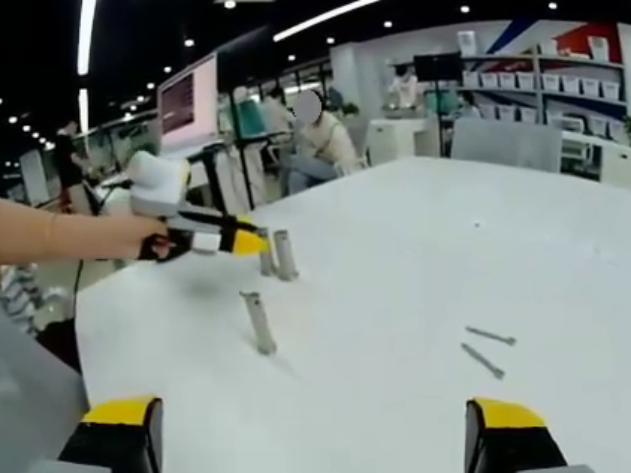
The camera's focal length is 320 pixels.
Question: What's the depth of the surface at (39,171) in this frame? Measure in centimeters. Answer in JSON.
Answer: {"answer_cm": 382.6}

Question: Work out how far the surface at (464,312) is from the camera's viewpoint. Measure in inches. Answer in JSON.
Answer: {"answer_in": 11.6}

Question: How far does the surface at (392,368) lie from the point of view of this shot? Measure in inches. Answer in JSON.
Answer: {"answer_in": 9.6}

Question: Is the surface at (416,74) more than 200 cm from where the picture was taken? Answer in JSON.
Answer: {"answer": true}

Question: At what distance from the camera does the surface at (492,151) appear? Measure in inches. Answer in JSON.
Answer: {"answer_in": 38.3}

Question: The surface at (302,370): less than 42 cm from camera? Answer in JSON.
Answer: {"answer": true}

